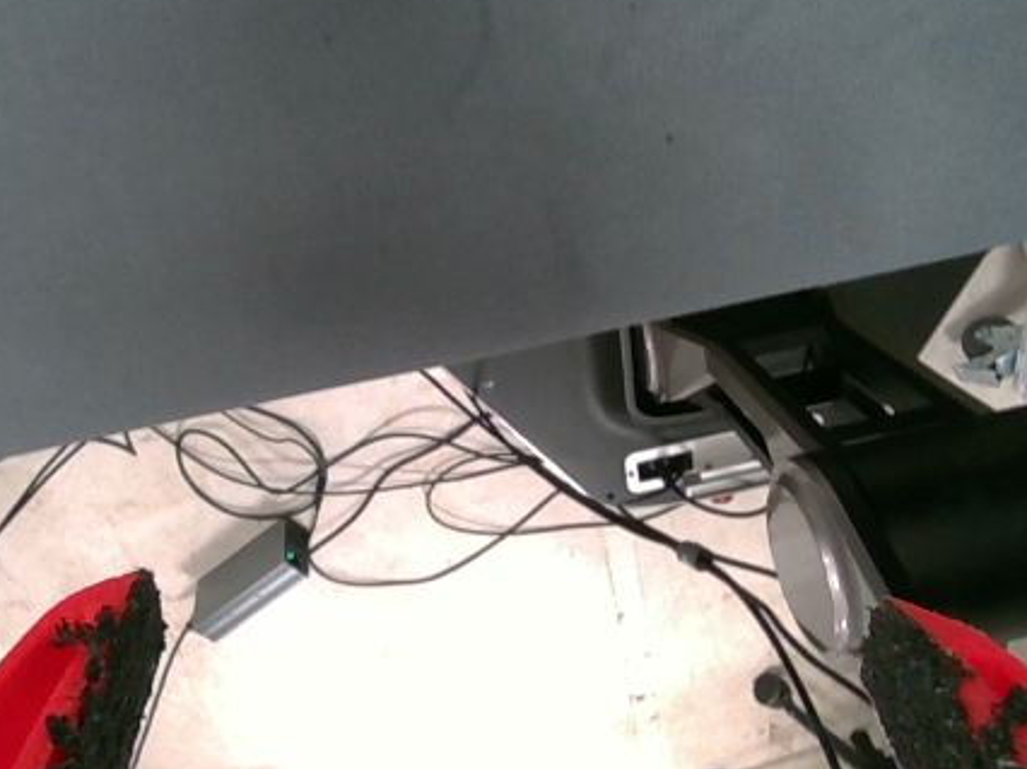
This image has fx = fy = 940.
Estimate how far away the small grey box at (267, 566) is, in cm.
145.9
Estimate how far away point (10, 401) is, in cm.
20.9
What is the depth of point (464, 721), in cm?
183.4
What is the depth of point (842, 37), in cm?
17.7
